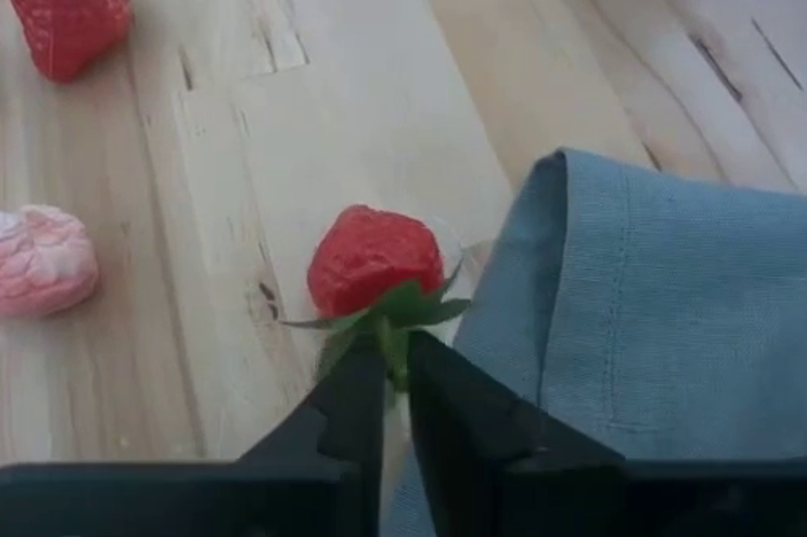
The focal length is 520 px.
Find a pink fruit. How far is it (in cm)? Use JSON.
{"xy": [29, 267], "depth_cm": 11.8}
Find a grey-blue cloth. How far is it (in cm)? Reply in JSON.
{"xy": [661, 315], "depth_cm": 12.3}
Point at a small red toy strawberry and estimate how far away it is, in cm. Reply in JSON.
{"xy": [376, 285], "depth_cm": 11.6}
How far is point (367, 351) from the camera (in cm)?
9.4
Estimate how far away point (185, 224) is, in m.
0.146
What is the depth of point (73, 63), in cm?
15.2
